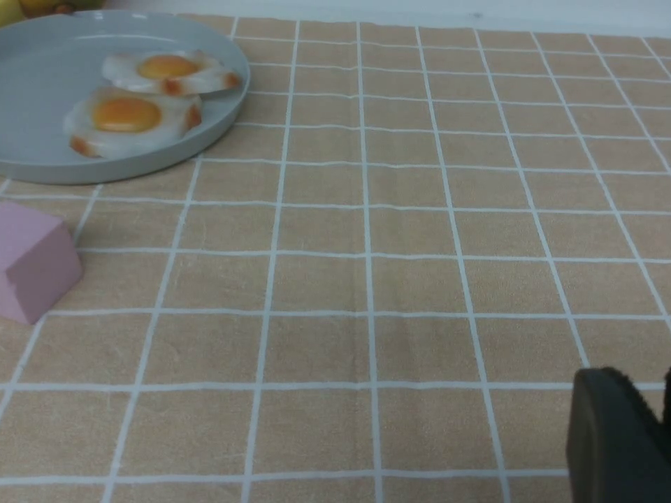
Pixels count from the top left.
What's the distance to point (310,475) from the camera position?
23.5 centimetres

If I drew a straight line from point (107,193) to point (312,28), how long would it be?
23.7 centimetres

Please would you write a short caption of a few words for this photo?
Two fried eggs on a plate

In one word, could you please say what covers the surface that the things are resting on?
Tiles

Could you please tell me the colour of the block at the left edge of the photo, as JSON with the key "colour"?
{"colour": "pink"}

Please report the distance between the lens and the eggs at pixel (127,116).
38.7 centimetres

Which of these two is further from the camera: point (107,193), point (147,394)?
point (107,193)

